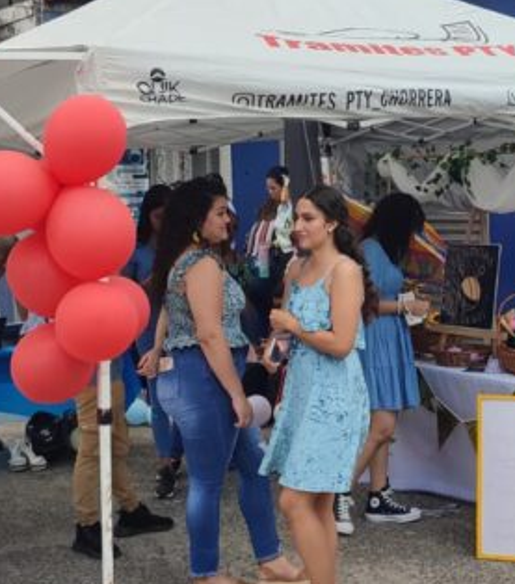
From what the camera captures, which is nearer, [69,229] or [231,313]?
[69,229]

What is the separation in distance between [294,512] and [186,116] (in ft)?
5.25

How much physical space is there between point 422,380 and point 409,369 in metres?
0.42

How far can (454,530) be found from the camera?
6.04 meters

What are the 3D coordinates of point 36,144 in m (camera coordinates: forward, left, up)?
(4.18, 0.78, 0.52)

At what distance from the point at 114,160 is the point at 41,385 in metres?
0.84

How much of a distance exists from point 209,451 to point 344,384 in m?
0.70

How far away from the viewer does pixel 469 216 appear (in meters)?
7.46

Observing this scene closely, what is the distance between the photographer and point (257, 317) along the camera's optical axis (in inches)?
319

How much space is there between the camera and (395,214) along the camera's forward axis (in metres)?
6.04

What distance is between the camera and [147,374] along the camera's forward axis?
4.96 metres

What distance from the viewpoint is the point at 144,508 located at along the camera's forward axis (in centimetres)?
628

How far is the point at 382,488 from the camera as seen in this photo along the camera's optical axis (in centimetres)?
625

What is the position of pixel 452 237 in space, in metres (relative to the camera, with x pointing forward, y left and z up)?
(8.80, -1.49, 0.42)

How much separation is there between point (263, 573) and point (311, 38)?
7.78ft

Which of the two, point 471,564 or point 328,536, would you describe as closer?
point 328,536

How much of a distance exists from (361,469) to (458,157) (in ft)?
7.39

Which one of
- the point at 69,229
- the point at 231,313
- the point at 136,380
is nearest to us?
the point at 69,229

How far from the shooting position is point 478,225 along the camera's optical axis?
7.42m

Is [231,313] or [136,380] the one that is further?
[136,380]

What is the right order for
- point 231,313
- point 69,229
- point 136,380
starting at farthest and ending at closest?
point 136,380 > point 231,313 > point 69,229

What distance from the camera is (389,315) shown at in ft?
19.5

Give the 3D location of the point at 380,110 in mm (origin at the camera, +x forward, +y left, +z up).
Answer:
(5073, -539, 798)
